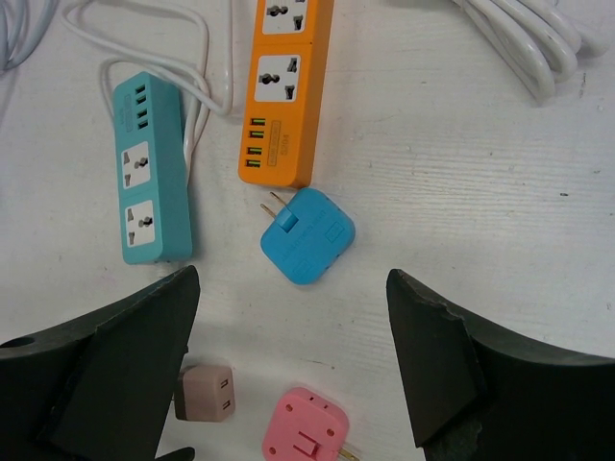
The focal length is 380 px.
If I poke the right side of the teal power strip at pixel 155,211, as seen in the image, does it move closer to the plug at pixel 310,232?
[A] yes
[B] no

B

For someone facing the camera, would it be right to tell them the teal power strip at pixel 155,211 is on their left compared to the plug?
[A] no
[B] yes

A

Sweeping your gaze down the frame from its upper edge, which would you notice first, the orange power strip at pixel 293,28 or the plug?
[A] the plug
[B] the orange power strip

B

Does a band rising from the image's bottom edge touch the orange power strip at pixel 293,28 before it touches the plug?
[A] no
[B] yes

A

